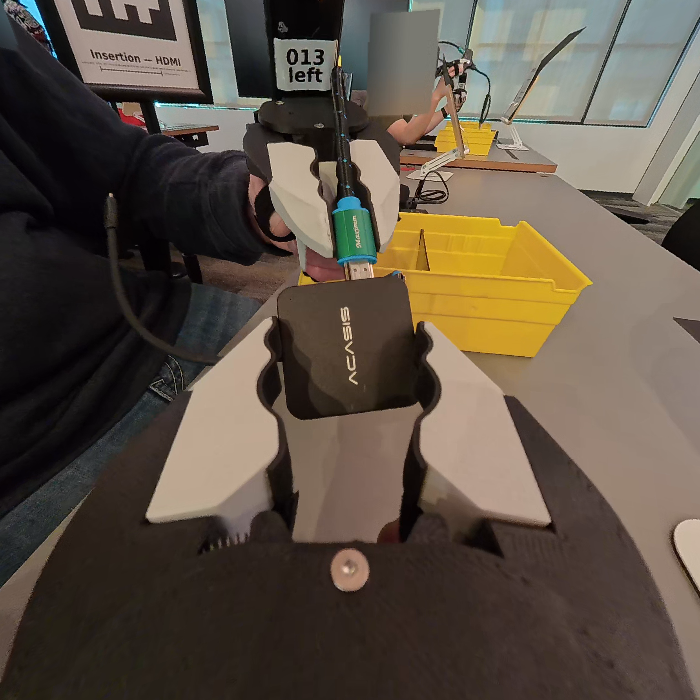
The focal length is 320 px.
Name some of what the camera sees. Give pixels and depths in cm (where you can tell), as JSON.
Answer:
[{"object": "grey table", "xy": [624, 383], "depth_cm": 34.3}, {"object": "yellow divided bin", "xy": [481, 294], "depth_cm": 32.2}, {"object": "braided HDMI cable", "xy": [340, 139]}, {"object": "black HDMI switch", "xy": [345, 355], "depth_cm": 14.0}]

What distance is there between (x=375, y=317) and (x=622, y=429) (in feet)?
0.975

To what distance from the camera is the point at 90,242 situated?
355 mm

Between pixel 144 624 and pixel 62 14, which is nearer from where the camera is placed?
pixel 144 624

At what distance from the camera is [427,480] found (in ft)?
0.228

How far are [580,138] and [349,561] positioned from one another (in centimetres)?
551.3

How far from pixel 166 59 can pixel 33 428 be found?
71.3 cm

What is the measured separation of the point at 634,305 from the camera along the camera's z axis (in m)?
0.488

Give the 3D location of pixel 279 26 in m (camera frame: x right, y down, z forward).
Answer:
(-0.040, -0.186, 0.184)

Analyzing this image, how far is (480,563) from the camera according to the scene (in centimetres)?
5.0

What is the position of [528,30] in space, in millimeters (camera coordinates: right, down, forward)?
(1991, -3561, 3568)

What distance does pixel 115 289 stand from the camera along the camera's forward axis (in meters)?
0.320

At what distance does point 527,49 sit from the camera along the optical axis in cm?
365.2

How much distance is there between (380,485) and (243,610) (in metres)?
0.212

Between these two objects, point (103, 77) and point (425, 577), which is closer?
point (425, 577)

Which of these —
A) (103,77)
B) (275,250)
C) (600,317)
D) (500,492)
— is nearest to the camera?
(500,492)

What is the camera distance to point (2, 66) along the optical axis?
279mm

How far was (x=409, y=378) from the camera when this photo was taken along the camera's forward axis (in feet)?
0.461
